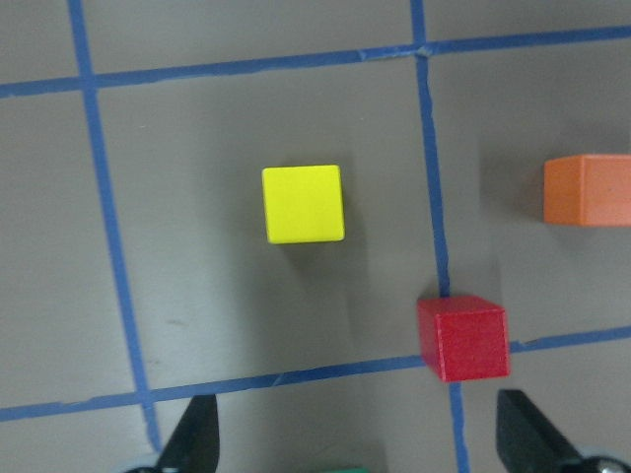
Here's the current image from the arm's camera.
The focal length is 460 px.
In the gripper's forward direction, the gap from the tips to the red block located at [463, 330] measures 14.7 centimetres.
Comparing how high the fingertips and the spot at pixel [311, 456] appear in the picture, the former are higher.
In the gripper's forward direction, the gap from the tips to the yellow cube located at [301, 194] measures 14.5 centimetres.
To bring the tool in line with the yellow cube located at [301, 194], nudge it left.
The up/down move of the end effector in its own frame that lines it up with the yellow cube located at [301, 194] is 7.0 centimetres up.
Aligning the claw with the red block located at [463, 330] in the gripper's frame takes 8.5 centimetres to the right and 2.1 centimetres down.
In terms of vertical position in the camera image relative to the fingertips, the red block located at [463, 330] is further up.
